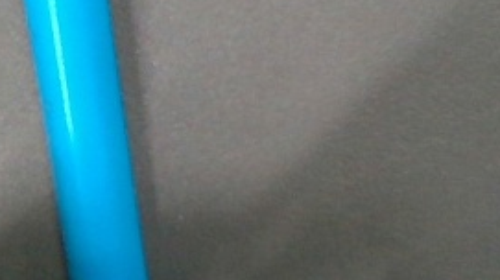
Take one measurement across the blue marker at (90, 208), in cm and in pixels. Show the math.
True size ≈ 1.4 cm
Opposite edges: (59, 213), (136, 202)
Apparent size = sqrt((136 - 59)^2 + (213 - 202)^2) = 78 px
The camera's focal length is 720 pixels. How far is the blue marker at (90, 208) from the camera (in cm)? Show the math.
Depth = focal length * true size / apparent size = 720 * 1.4 / 78 = 12.9 cm
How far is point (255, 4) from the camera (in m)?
0.139
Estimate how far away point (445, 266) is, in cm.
14.7
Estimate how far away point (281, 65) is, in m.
0.141
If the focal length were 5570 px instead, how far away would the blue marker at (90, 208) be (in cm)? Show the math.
Depth = focal length * true size / apparent size = 5570 * 1.4 / 78 = 100.0 cm
